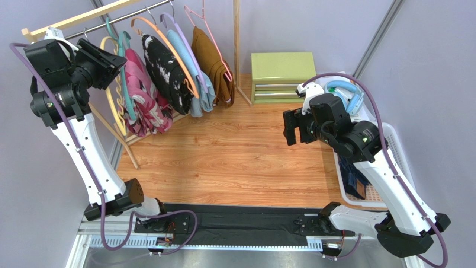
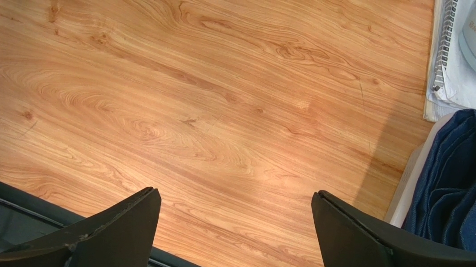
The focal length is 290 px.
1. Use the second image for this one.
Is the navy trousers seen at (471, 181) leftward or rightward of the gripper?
right
